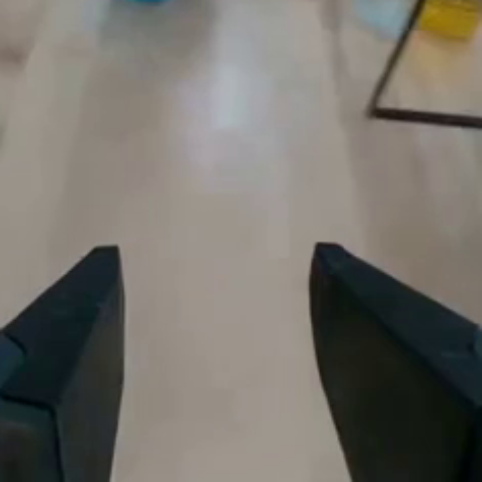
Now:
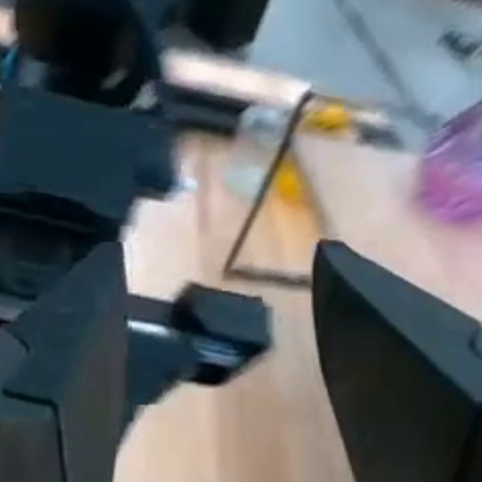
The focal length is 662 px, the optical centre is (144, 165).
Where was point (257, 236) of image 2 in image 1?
[403, 75]
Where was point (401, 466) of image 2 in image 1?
on the gripper
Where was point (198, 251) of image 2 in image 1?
[335, 93]
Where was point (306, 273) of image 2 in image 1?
[460, 111]
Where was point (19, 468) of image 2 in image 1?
on the gripper
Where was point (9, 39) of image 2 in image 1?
out of view
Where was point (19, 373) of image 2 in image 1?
on the gripper
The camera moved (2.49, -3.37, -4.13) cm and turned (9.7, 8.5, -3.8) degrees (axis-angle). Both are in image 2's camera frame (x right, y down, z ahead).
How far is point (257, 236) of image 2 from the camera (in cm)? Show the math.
Match in image 1: (403, 75)
Lens distortion: small
With the camera's turn undone = (403, 75) rotated by (-9.7, -8.5, 3.8) degrees = (295, 203)
Shift in x = 295 − 257 = 38 px
Pixels from centre = 295 − 144 = 151 px
Depth = (focal length × move right − pixels from centre × move ahead) / shift = (662 × 2.49 − 151 × (-4.13)) / 38 = (1648.38 − (-623.63)) / 38 = 2272.01 / 38 = 59.8 cm
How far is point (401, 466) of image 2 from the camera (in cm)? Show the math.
Match in image 1: it moves with the camera, so can't triangulate
Estimated depth ≈ 7.4 cm
